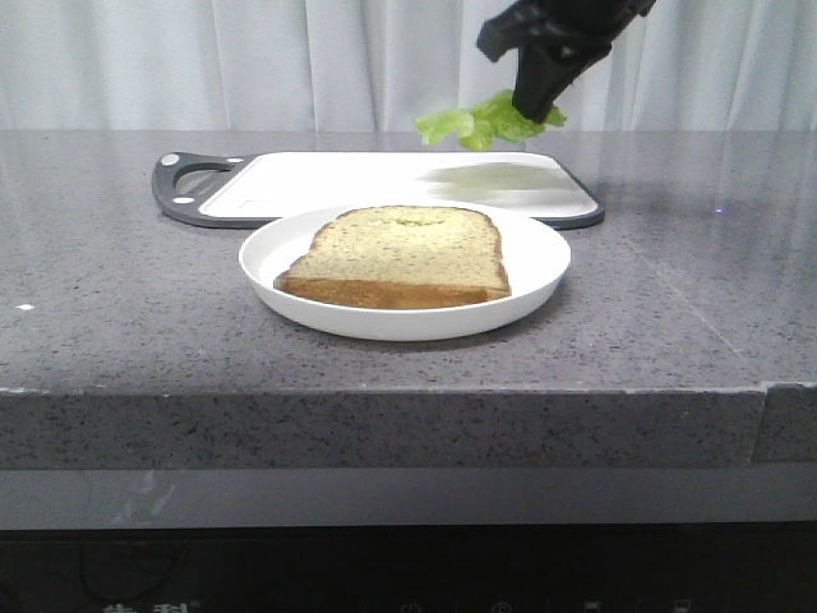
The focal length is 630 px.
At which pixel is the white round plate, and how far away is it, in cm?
(536, 261), 37.7 cm
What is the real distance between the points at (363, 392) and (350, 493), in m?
0.07
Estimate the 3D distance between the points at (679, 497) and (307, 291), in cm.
20.8
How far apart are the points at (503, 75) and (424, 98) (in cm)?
10.7
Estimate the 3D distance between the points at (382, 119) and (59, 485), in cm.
66.3
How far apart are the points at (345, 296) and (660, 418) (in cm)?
15.2
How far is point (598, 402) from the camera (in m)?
0.26
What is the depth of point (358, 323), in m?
0.28
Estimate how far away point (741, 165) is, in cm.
85.9
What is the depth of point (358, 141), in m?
0.85
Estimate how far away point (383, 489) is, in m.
0.30
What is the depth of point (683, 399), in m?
0.26
